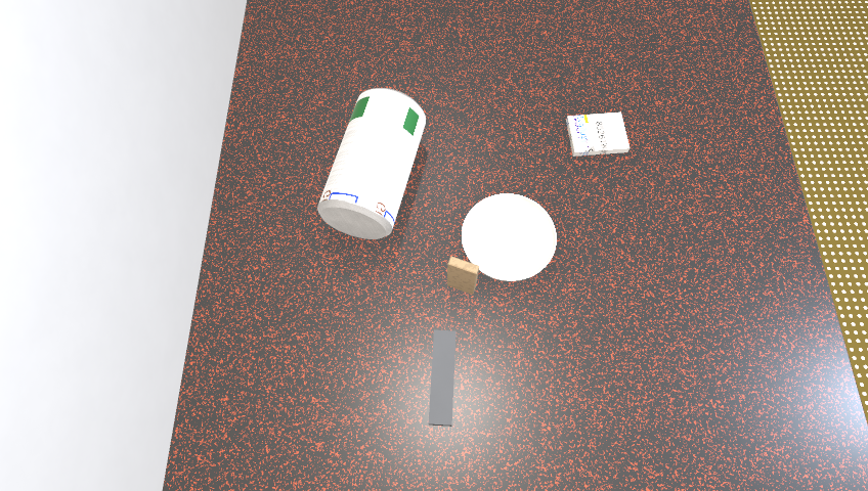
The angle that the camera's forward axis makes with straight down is 22°.
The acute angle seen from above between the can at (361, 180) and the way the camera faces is 16°.
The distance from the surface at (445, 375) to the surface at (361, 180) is 17 cm.
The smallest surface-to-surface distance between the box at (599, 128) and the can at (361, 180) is 14 cm.
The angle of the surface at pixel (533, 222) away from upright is 46°.
